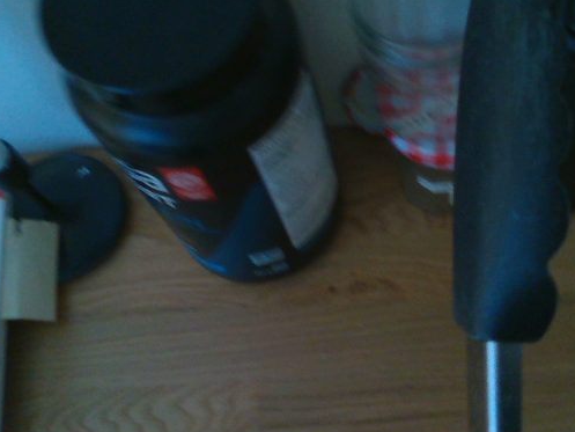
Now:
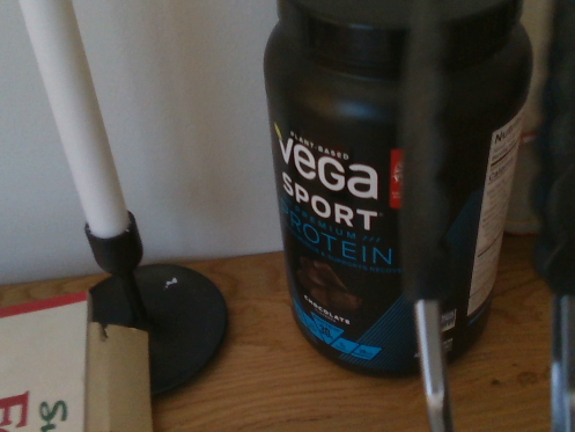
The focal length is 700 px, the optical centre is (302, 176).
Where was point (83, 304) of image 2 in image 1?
[0, 201]
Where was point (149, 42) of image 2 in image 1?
[4, 1]
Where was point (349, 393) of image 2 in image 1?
[213, 289]
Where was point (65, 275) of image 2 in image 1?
hidden
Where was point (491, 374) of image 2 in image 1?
[330, 282]
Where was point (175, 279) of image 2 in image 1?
[89, 174]
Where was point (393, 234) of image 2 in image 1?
[195, 212]
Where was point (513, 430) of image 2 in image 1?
[333, 332]
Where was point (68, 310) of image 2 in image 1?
out of view
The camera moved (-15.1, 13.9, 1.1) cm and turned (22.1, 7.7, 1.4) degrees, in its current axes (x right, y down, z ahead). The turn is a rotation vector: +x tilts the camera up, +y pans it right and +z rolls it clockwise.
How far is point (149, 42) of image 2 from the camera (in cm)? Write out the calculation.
In image 1: (4, 1)
Lens distortion: small
Corrected for the turn = (4, 1) rotated by (-22.1, -7.7, -1.4) degrees = (-109, 282)
Disparity in x = -109 - 149 = -258 px
Pixels from centre = -109 - 302 = -411 px
Depth = (focal length × move right - pixels from centre × move ahead) / disparity = (700 × (-15.1) - (-411) × 1.1) / (-258) = (-10570 - (-452.1)) / (-258) = -10117.9 / (-258) = 39.2 cm
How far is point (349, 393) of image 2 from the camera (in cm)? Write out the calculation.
In image 1: (213, 289)
Lens distortion: small
Corrected for the turn = (213, 289) rotated by (-22.1, -7.7, -1.4) degrees = (99, 614)
Disparity in x = 99 - 349 = -250 px
Pixels from centre = 99 - 302 = -203 px
Depth = (focal length × move right - pixels from centre × move ahead) / disparity = (700 × (-15.1) - (-203) × 1.1) / (-250) = (-10570 - (-223.3)) / (-250) = -10346.7 / (-250) = 41.4 cm
